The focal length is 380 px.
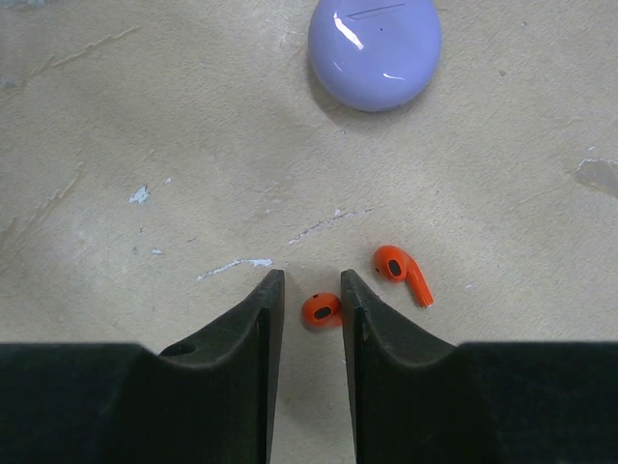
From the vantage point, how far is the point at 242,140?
15.0 centimetres

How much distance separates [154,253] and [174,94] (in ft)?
0.207

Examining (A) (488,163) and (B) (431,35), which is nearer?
(B) (431,35)

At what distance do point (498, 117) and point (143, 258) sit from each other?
15.6 cm

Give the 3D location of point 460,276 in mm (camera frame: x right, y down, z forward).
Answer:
(61, 17, 159)

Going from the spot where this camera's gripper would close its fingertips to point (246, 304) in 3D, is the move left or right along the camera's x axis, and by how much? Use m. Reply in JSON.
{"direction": "left", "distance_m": 0.018}

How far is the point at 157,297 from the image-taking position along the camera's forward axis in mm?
150

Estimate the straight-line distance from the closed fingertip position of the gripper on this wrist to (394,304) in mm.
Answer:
37

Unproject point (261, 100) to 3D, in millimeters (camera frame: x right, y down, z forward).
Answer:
(-22, -54, 150)

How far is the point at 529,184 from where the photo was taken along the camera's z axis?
0.525 ft

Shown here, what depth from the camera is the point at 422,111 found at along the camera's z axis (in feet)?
0.509

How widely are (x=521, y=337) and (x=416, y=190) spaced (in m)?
0.079

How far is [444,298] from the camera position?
0.159 meters

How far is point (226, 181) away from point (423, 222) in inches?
3.22

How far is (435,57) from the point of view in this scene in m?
0.136

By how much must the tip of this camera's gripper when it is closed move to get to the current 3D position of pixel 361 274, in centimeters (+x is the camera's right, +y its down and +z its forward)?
(2.0, -0.1, 0.7)

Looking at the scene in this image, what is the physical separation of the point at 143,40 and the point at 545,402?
0.555 ft

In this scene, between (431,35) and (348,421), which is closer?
(431,35)

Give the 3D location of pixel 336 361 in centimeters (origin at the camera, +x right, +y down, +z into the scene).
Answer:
(0.9, 5.1, 15.7)

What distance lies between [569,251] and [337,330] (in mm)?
106

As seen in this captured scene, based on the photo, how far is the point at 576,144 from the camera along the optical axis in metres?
0.161

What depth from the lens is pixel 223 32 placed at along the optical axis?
0.148 metres

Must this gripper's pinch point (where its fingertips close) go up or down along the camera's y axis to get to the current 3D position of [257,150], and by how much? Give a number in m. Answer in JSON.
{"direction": "up", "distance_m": 0.050}

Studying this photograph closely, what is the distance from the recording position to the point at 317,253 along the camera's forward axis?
0.154 metres
